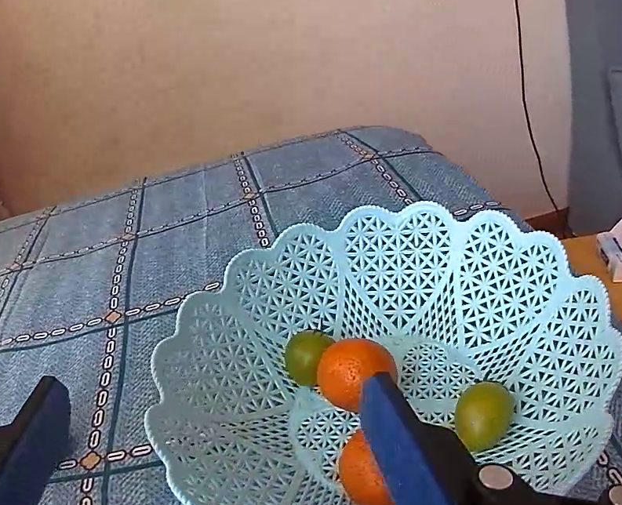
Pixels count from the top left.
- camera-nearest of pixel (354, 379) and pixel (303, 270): pixel (354, 379)
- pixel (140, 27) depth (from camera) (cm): 100.7
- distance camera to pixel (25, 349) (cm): 32.1
